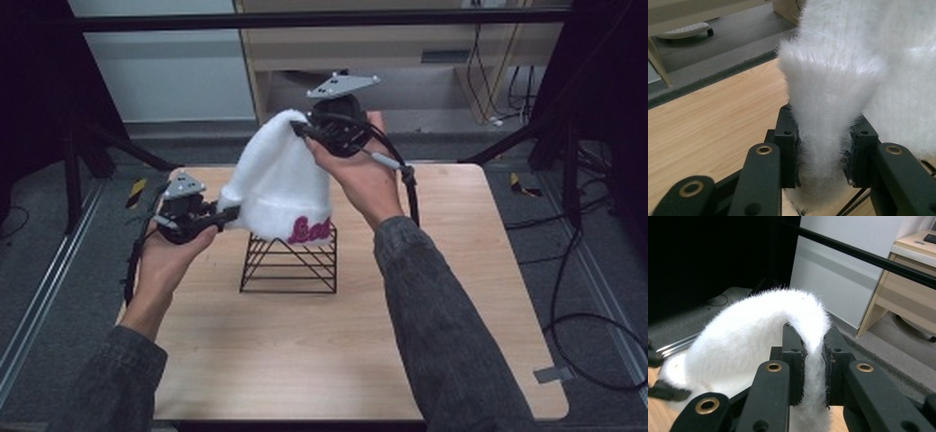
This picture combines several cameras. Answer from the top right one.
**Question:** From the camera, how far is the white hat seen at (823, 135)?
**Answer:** About 84 mm

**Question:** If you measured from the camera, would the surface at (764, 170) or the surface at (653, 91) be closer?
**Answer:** The surface at (764, 170)

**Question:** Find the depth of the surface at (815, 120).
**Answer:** About 84 mm

